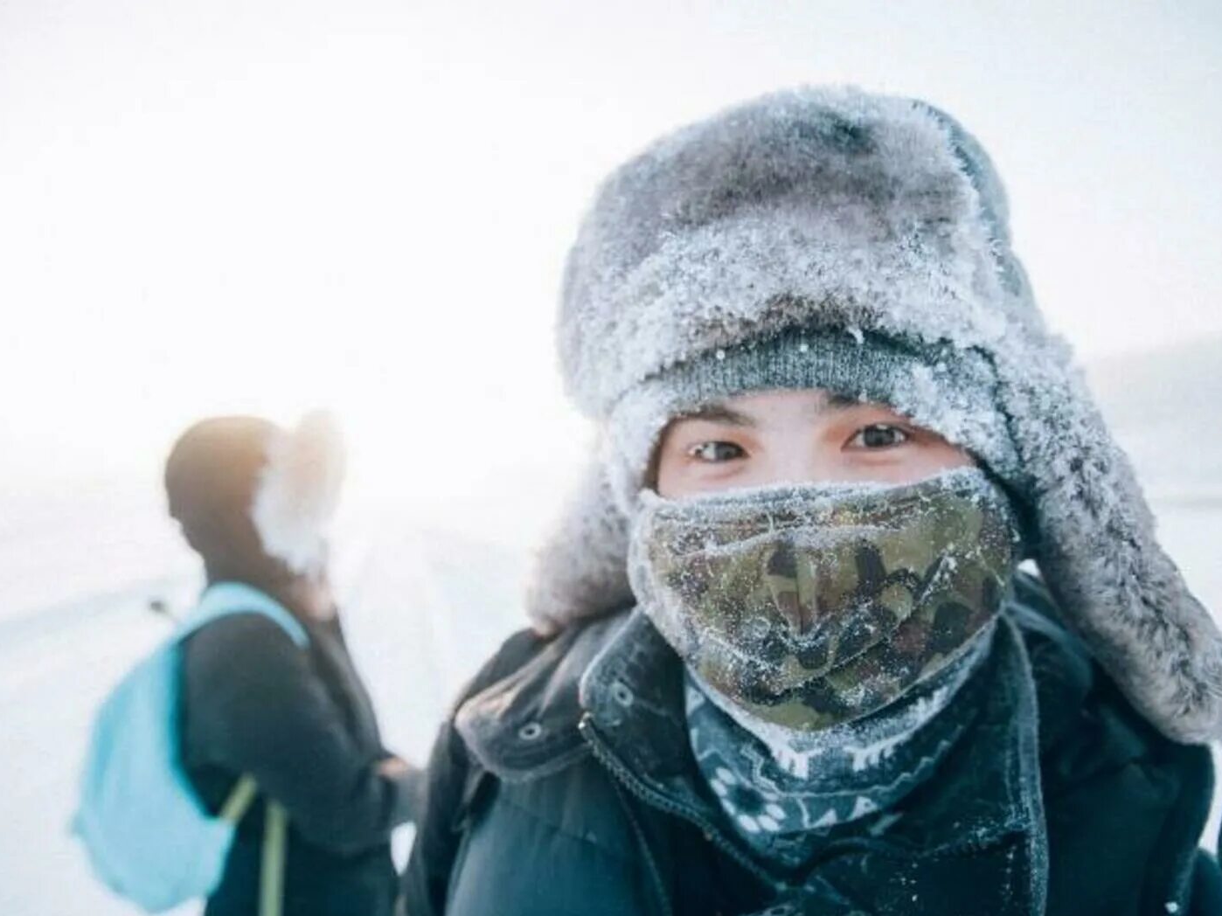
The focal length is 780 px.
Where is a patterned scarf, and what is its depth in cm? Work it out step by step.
Location: (827, 762)
Opposite edges: (712, 790), (972, 718)
Span in the image = √((972 - 712)² + (790 - 718)²) = 270 px
Physical span ≈ 11.0 cm
Depth = focal length · physical span / span in the image = 780 · 11.0 / 270 = 31.8 cm
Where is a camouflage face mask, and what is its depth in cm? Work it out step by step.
Location: (825, 589)
Opposite edges: (641, 606), (1013, 569)
Span in the image = √((1013 - 641)² + (606 - 569)²) = 374 px
Physical span ≈ 14.7 cm
Depth = focal length · physical span / span in the image = 780 · 14.7 / 374 = 30.7 cm
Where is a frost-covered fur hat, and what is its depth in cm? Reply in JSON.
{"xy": [883, 289], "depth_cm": 31.6}
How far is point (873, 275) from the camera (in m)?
0.318
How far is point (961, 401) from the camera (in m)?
0.322
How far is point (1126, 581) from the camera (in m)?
0.327
